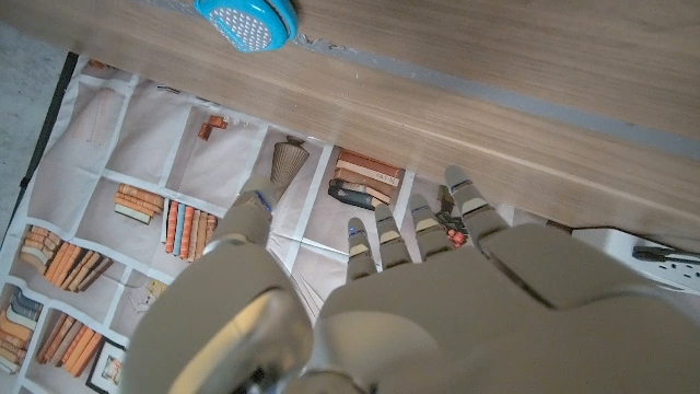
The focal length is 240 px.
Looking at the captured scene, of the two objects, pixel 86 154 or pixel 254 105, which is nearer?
pixel 254 105

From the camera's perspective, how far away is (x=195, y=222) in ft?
1.708

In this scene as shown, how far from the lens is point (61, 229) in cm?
57.7

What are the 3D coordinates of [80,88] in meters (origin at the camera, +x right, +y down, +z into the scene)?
(-0.685, -0.274, 0.631)

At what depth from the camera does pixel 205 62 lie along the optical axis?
0.371 metres

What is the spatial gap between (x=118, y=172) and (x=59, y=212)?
0.178m

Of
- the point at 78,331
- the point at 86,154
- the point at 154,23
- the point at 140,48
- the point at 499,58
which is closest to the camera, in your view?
the point at 499,58

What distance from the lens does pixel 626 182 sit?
25.5cm

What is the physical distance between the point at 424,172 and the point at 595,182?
22.2 centimetres

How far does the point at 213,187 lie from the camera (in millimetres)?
524

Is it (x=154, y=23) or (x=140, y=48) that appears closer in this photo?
(x=154, y=23)

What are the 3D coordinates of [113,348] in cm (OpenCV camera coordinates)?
(-48.9, 28.3, 51.5)

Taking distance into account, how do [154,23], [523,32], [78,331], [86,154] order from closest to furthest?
[523,32]
[154,23]
[78,331]
[86,154]

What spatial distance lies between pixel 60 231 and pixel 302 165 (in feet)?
1.984

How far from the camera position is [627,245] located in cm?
36.1

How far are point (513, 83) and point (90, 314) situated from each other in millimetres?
838

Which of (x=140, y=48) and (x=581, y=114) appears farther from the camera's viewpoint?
(x=140, y=48)

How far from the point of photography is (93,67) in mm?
631

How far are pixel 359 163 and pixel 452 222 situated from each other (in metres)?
0.201

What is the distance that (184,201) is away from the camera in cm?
53.2

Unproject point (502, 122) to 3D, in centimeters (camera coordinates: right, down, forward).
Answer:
(15.6, -7.3, 24.0)

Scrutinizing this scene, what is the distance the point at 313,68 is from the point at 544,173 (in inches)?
11.83

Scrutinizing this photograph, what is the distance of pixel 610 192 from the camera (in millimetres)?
283
